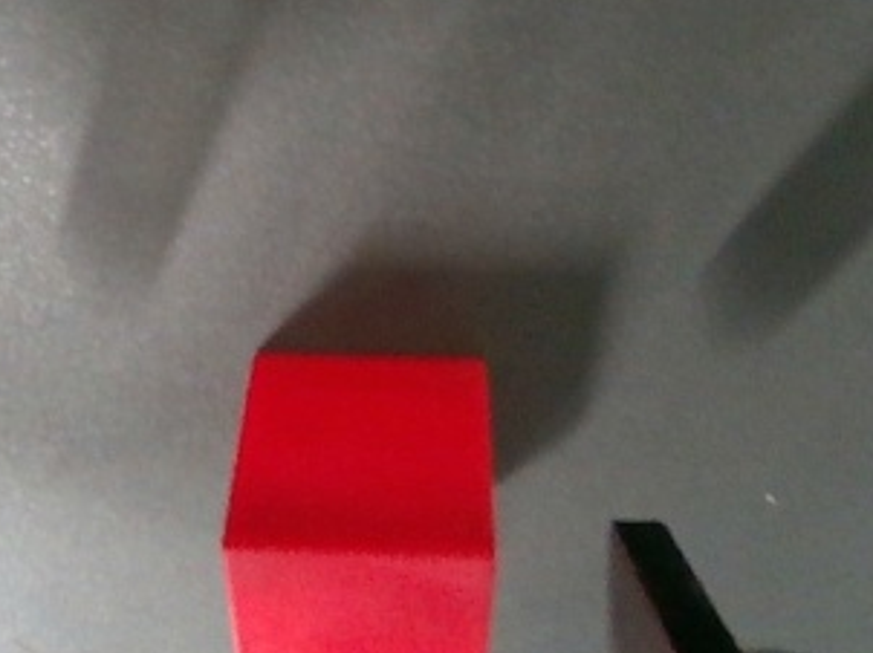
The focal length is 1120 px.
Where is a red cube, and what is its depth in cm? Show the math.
Location: (359, 541)
Edge pixels: (227, 523), (493, 531)
Apparent size = √((493 - 227)² + (531 - 523)²) = 266 px
Real size ≈ 3.5 cm
Distance from the camera = focal length × real size / apparent size = 1120 × 3.5 / 266 = 14.7 cm
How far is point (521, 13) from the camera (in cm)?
13.6
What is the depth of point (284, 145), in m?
0.150
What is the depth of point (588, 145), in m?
0.147
